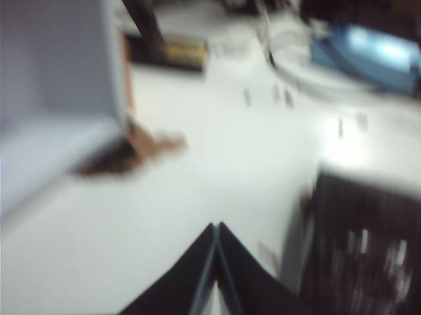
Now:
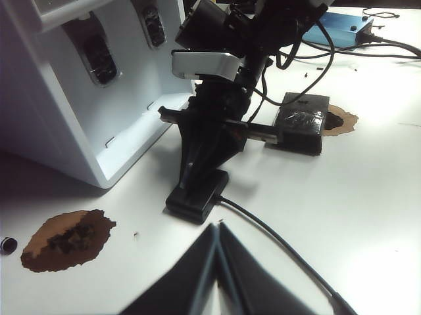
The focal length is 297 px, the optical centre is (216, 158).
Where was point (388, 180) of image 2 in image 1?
out of view
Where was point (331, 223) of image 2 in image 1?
out of view
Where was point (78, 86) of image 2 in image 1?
out of view
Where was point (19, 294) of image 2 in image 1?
out of view
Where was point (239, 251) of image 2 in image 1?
on the gripper
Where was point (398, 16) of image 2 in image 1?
out of view
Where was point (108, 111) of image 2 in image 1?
out of view
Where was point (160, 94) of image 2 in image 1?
[25, 129]
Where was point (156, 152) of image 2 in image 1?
out of view
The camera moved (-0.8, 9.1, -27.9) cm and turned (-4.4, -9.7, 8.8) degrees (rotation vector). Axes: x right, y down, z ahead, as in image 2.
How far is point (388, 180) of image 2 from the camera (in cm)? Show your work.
Match in image 1: out of view, so can't triangulate
Depth by eye ≈ 36.3 cm
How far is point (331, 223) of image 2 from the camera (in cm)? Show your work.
Match in image 1: out of view, so can't triangulate
Depth by eye ≈ 32.8 cm
